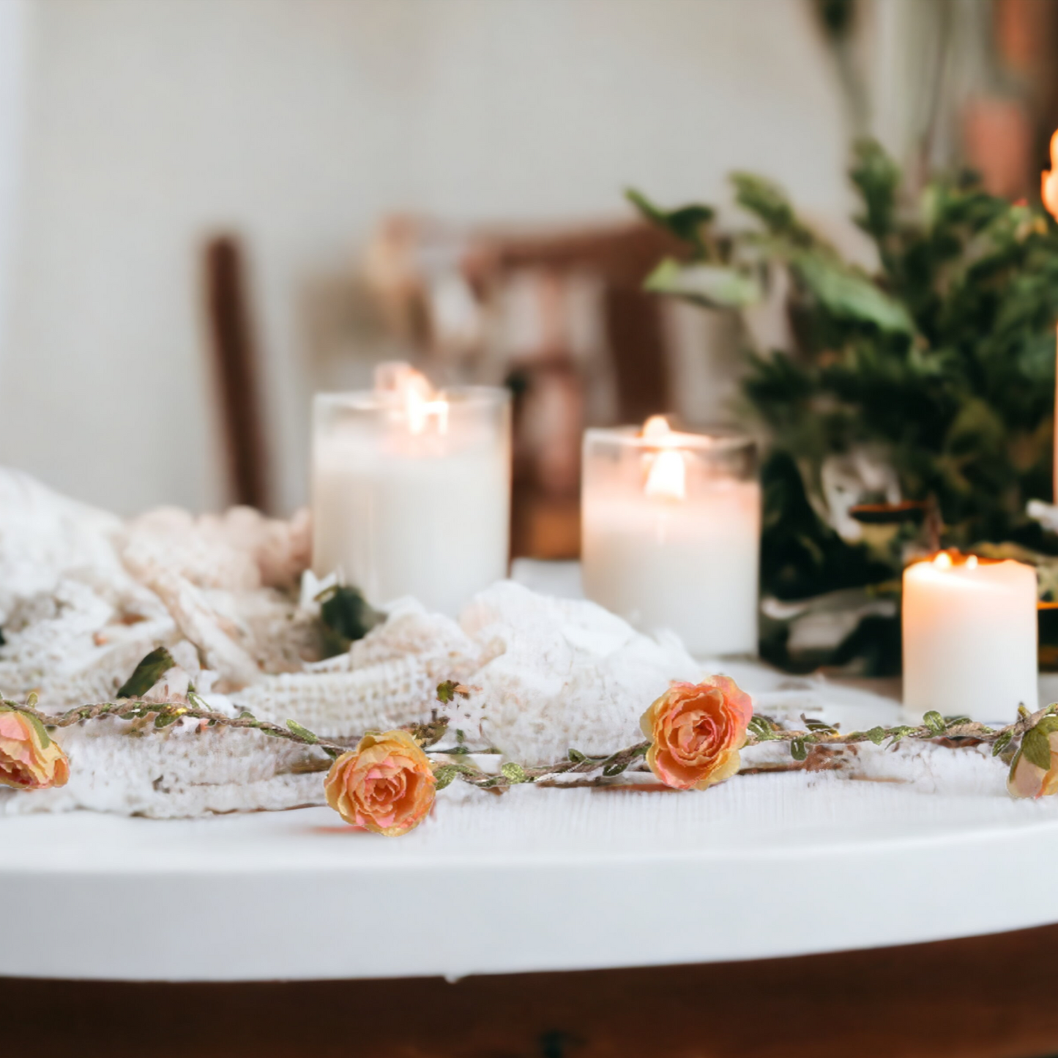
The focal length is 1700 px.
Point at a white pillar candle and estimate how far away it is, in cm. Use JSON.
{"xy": [411, 489], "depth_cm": 69.2}
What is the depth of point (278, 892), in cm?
51.2
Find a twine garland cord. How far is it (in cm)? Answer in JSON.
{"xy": [570, 764], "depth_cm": 55.8}
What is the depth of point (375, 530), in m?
0.693
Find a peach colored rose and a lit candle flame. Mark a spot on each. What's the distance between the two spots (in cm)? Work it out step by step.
Peach colored rose: at (697, 732), depth ≈ 54.4 cm
Lit candle flame: at (665, 463), depth ≈ 68.9 cm
Offset in the image plane ≈ 9.1 cm
Depth offset = 68.9 - 54.4 = 14.5 cm
Distance = sqrt(offset in the image plane^2 + depth offset^2) = sqrt(9.1^2 + 14.5^2) = 17.1 cm
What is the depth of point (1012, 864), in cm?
53.2
